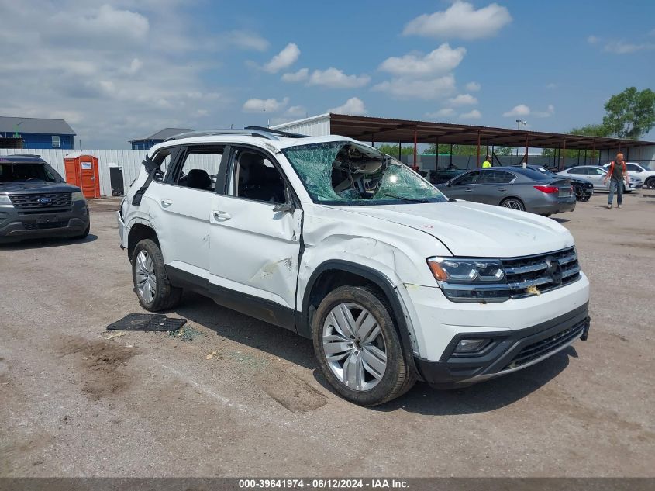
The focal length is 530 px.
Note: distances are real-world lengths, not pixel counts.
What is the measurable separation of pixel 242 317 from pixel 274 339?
2.49 ft

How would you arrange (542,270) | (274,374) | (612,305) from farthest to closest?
(612,305), (274,374), (542,270)

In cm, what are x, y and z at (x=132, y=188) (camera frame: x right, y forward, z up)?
(-225, 605, 66)

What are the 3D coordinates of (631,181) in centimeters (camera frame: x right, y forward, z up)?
(1639, 2833, 347)

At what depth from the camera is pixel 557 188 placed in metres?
12.9

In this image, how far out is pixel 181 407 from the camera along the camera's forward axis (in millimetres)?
3654

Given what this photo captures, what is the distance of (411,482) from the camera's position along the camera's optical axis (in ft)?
9.17

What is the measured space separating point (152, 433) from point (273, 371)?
1.16 meters

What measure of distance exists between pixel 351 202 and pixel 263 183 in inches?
44.6

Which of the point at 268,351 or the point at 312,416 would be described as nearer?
the point at 312,416

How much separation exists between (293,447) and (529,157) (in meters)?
55.8

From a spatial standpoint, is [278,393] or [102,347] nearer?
[278,393]

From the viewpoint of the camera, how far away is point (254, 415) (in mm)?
3543

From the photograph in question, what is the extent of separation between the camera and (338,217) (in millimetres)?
3756

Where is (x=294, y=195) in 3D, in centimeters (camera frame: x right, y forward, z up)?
(-26, 412, 39)

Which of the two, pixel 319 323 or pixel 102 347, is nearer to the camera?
pixel 319 323

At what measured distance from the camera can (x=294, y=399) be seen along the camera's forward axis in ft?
12.3

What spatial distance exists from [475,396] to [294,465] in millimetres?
1516

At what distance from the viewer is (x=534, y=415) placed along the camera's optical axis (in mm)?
3504

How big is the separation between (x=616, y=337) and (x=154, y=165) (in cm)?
504

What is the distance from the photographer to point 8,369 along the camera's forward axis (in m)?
4.32

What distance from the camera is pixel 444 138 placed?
33.1 m

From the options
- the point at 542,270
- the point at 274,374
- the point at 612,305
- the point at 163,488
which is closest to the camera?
the point at 163,488
